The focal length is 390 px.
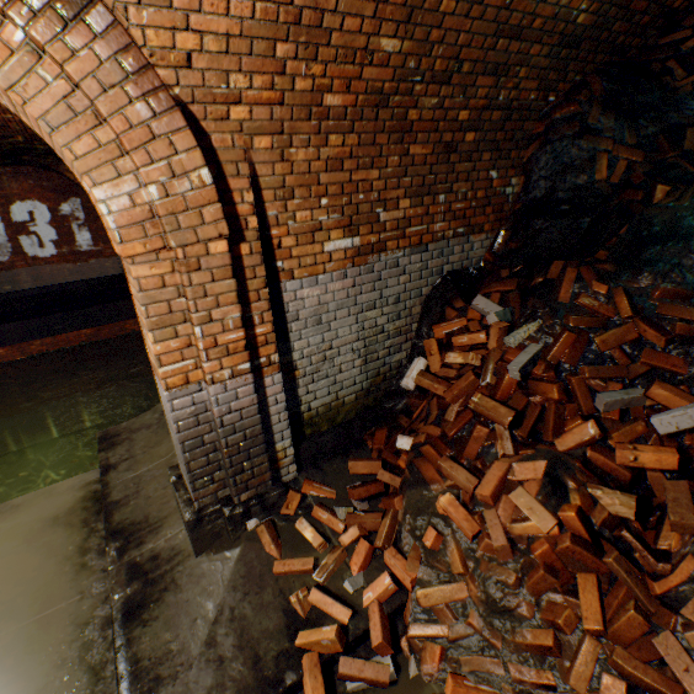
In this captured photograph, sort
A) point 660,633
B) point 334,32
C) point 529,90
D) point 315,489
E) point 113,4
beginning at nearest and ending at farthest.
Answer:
point 113,4 → point 660,633 → point 334,32 → point 315,489 → point 529,90

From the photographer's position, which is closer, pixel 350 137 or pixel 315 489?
pixel 350 137

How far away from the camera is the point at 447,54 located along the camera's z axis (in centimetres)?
315

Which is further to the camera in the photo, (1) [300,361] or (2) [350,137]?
(1) [300,361]

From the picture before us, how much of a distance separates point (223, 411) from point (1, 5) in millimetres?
2578

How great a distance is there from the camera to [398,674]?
260cm

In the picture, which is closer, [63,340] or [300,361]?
[300,361]

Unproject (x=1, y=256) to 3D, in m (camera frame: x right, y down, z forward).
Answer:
(-12.02, -3.15, 13.22)

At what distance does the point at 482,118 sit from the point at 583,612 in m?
4.02

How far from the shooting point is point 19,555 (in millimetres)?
3719

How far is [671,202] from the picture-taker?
3.35 metres

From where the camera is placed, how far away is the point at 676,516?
7.48 ft

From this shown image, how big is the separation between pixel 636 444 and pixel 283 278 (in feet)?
9.20

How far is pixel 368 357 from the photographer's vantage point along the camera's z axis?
408 centimetres

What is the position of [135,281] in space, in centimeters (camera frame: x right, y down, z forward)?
(-143, -45, 260)

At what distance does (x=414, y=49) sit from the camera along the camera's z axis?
297 centimetres

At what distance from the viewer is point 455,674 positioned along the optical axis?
97.8 inches

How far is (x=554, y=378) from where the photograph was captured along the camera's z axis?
311 centimetres

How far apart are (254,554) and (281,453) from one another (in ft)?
2.67

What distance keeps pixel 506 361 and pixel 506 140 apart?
2.55m

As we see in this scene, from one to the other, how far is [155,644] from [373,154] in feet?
13.4

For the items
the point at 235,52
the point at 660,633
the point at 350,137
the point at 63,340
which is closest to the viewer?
the point at 660,633

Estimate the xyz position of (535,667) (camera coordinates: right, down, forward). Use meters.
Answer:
(1.03, 1.75, 2.24)
